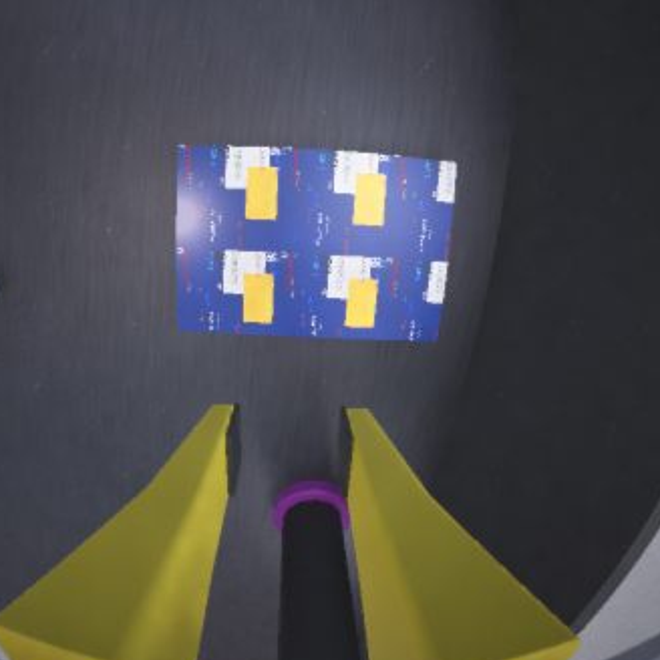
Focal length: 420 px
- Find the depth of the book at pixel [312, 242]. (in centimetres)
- 33.9 centimetres.
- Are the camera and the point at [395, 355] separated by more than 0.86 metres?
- No.
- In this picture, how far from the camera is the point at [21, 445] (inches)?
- 16.5 inches.
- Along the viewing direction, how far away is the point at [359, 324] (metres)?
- 0.366 metres.
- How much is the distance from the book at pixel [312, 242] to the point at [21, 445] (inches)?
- 17.3 inches.
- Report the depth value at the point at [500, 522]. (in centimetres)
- 31.2 centimetres.
